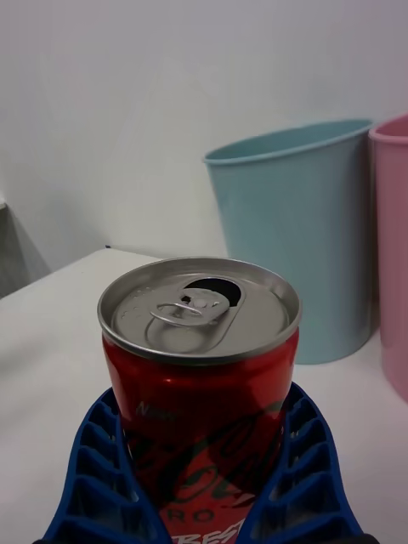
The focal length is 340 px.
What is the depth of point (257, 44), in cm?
37.8
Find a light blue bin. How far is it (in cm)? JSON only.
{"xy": [308, 208], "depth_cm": 27.2}
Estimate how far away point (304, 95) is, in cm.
37.0
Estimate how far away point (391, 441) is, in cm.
26.0
